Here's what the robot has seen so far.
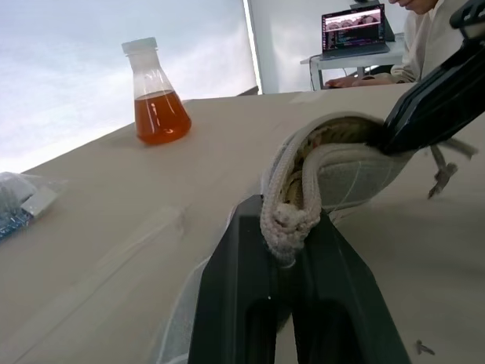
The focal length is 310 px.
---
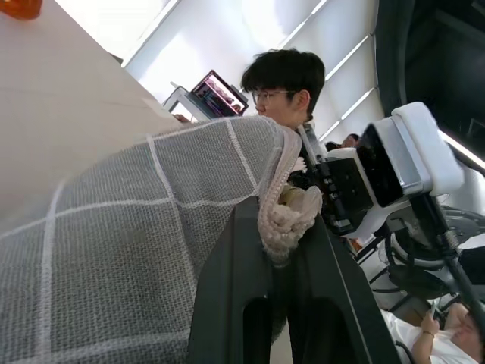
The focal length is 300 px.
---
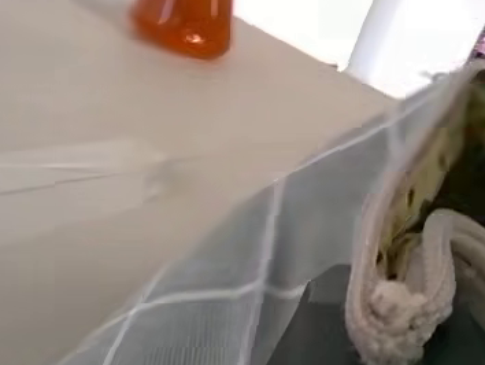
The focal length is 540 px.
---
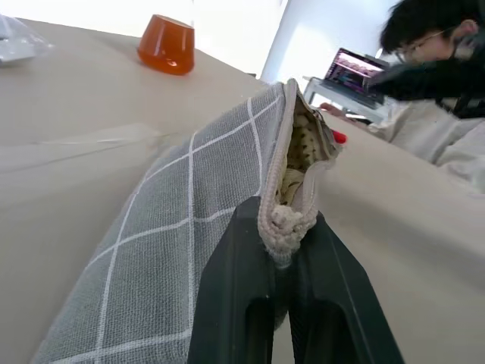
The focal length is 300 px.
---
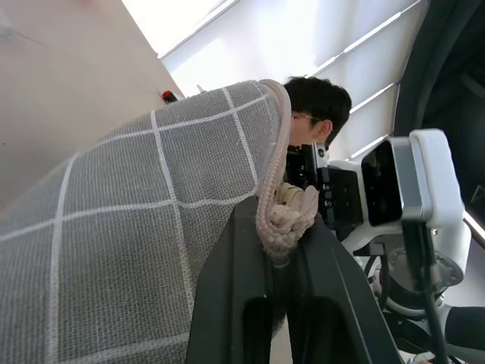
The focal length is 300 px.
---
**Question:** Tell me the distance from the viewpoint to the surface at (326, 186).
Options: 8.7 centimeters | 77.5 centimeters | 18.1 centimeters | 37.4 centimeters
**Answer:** 18.1 centimeters

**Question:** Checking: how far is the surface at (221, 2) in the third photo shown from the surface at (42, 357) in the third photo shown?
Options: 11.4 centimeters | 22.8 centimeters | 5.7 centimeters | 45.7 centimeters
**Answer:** 45.7 centimeters

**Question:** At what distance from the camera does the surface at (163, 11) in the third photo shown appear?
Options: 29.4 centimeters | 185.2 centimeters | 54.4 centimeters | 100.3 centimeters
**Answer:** 54.4 centimeters

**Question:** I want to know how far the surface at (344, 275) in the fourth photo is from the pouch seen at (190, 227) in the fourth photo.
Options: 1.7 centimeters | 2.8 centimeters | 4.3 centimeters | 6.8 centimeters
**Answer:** 6.8 centimeters

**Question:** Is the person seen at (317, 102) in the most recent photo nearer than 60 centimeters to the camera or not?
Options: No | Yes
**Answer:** No

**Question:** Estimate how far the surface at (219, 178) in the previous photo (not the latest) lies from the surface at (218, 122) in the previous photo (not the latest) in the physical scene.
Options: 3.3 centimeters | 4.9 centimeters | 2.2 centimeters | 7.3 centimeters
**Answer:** 4.9 centimeters

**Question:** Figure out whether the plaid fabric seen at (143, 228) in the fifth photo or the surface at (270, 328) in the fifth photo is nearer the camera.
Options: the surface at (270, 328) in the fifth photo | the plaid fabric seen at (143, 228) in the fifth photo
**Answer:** the surface at (270, 328) in the fifth photo

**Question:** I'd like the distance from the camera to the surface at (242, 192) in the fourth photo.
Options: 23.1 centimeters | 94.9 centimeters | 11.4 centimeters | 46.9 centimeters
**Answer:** 11.4 centimeters

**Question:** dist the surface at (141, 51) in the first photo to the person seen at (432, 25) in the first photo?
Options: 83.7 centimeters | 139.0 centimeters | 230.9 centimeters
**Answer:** 83.7 centimeters

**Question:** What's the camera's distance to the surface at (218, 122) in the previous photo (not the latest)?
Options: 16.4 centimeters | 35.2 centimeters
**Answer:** 16.4 centimeters

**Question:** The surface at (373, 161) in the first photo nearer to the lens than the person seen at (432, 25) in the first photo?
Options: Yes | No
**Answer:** Yes

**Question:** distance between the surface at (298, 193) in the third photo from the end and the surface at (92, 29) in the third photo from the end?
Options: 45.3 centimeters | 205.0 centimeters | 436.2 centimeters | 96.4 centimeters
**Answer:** 45.3 centimeters

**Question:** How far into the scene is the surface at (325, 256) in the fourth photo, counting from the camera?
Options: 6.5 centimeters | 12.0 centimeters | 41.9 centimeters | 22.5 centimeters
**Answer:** 6.5 centimeters

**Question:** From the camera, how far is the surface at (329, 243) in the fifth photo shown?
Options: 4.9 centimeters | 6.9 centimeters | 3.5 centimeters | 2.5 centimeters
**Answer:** 6.9 centimeters

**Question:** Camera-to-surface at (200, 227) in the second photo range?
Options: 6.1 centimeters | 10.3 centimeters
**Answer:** 10.3 centimeters

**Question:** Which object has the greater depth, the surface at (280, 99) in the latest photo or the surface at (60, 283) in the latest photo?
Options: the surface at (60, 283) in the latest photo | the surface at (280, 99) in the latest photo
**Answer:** the surface at (280, 99) in the latest photo

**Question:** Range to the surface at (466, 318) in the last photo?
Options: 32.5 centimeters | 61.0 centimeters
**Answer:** 32.5 centimeters

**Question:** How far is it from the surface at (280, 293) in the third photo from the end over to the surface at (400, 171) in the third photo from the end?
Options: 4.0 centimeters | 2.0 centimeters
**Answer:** 4.0 centimeters

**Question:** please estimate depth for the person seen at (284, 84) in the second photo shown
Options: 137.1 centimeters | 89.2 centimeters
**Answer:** 89.2 centimeters

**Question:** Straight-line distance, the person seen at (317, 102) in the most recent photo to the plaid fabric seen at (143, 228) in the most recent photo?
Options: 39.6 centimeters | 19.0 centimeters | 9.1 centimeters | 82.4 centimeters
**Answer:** 82.4 centimeters

